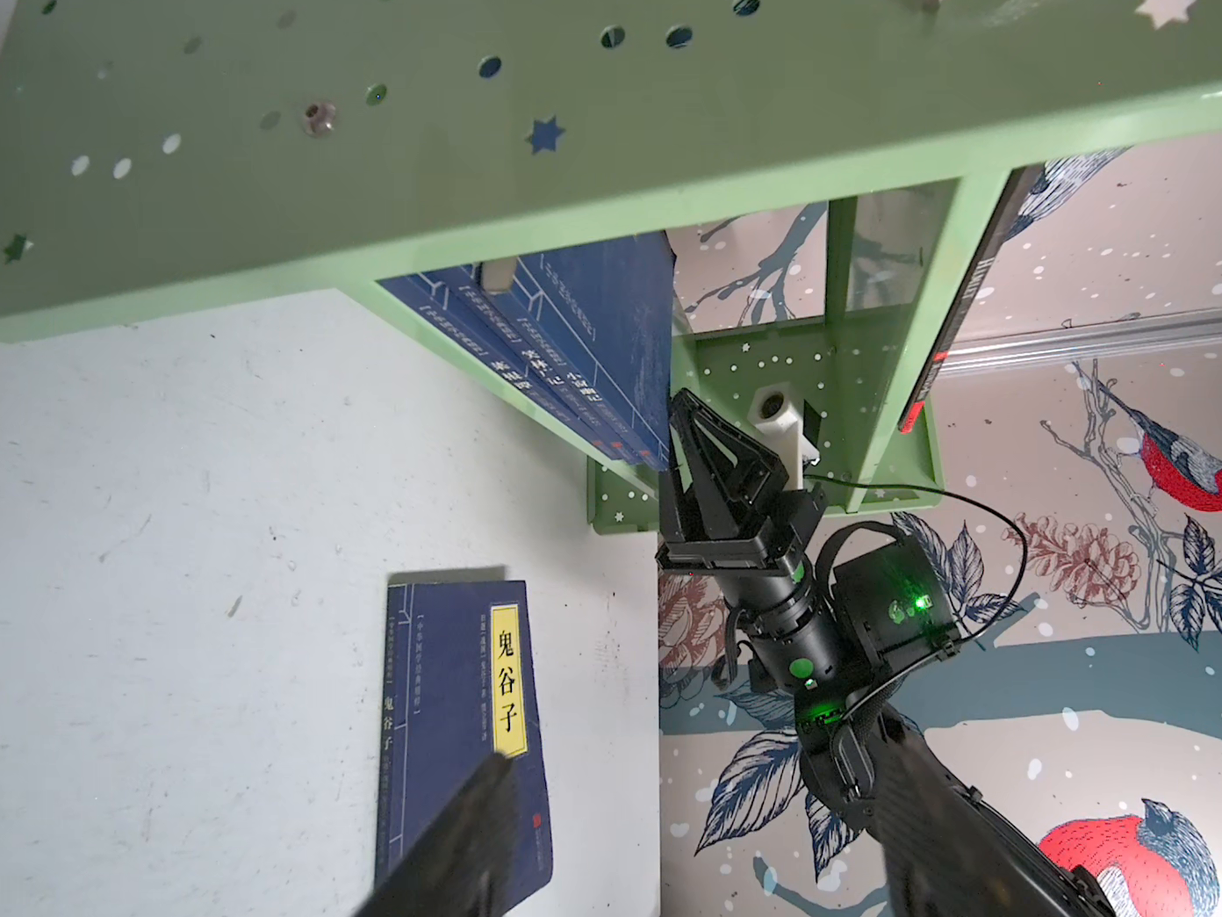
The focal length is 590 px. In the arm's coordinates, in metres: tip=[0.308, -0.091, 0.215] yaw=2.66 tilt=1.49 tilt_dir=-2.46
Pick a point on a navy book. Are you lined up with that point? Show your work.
Navy book: at (457, 628)
Going straight down, the gripper lands: left of the picture
Error right in the picture: about 0.211 m
Error up in the picture: about 0.126 m
Picture right, in the arm's axes = (cos(yaw), sin(yaw)) = (cos(2.66), sin(2.66)) = (-0.886, 0.463)
Picture up, in the arm's axes = (-sin(yaw), cos(yaw)) = (-0.463, -0.886)
Move = error right * picture right + error up * picture up = 0.211 * (-0.886, 0.463) + 0.126 * (-0.463, -0.886) = (-0.245, -0.014) m
Goal = tip + move = (0.308, -0.091) + (-0.245, -0.014) = (0.063, -0.105) m
Length of the move = sqrt((-0.245)^2 + (-0.014)^2) = 0.245 m
Lined up (within 0.02 m)? 0.245 >= 0.02, so no
